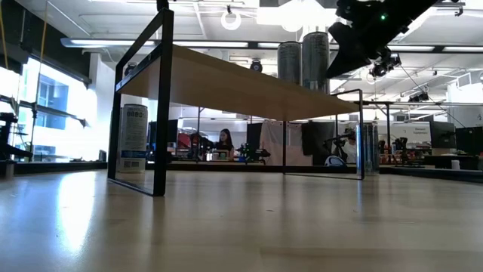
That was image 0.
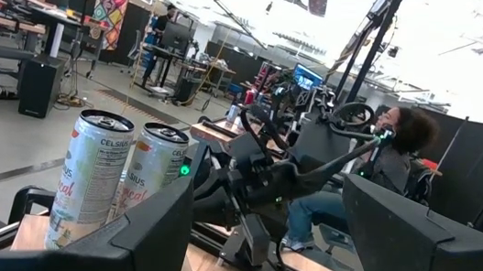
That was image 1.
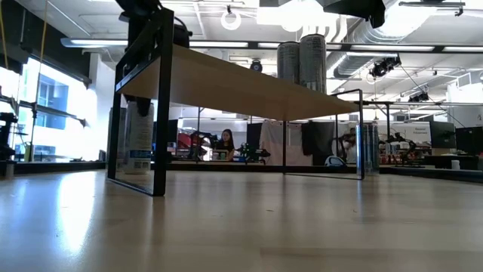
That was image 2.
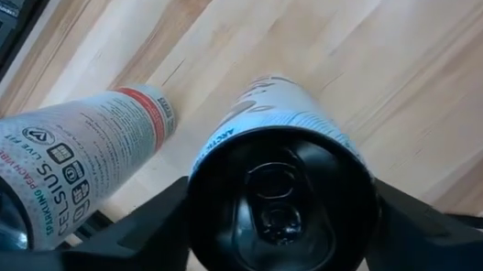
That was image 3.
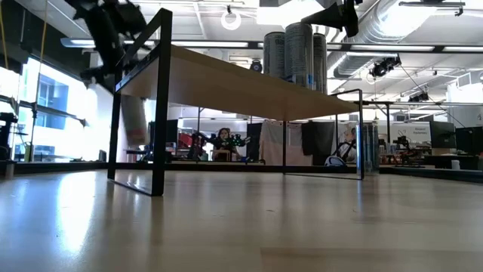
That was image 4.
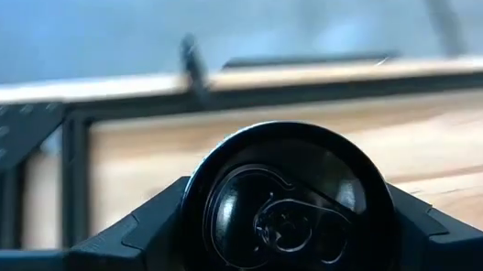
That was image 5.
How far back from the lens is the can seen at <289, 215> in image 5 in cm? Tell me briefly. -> About 8 centimeters from the camera.
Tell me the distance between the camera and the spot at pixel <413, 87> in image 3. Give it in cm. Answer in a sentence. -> The camera is 21 centimeters from the spot at pixel <413, 87> in image 3.
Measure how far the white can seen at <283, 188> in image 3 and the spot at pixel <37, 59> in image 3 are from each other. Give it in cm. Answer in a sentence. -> The distance is about 25 centimeters.
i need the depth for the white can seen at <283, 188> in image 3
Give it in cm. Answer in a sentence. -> I'd estimate 9 centimeters.
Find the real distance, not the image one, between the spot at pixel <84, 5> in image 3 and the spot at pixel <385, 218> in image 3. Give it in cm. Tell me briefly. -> Around 25 centimeters, point to point.
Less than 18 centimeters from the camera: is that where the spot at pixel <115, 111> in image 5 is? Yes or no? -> no
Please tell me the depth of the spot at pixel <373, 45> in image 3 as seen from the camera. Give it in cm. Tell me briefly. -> Roughly 21 centimeters from the viewpoint.
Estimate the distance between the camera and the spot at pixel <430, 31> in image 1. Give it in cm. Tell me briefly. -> Depth: 422 centimeters.
